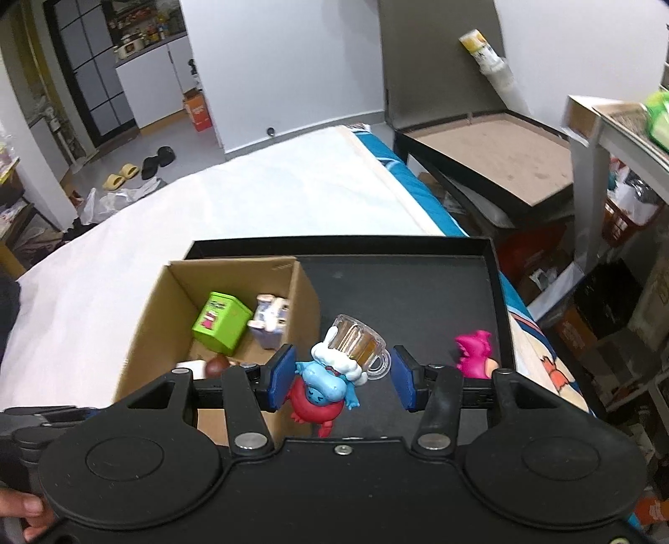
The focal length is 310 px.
<question>The point at column 423, row 319: more than 9 in from the lens or not?</question>
<answer>yep</answer>
<question>Is the separation between the point at column 429, row 198 and the camera under 8 in?</question>
<answer>nope</answer>
<question>The point at column 255, row 190: more than 35 in from the lens or not?</question>
<answer>nope</answer>
<question>What's the length of the vector from the point at column 429, row 198 to the point at column 423, row 319? Measure in inches.</question>
<answer>8.6 in</answer>
<question>What depth would a depth sensor at the camera report for the point at column 133, row 385? Measure in inches.</question>
<answer>9.3 in</answer>
<question>whether the point at column 454, row 404 is farther from the viewer than the point at column 133, row 271</question>
<answer>nope</answer>
<question>Distance, the point at column 222, row 460 to the point at column 454, row 404? Measure in inches.</question>
<answer>2.2 in</answer>
<question>Determine the distance from the point at column 255, row 190 to the point at column 133, row 385. Measure in inches.</question>
<answer>16.1 in</answer>
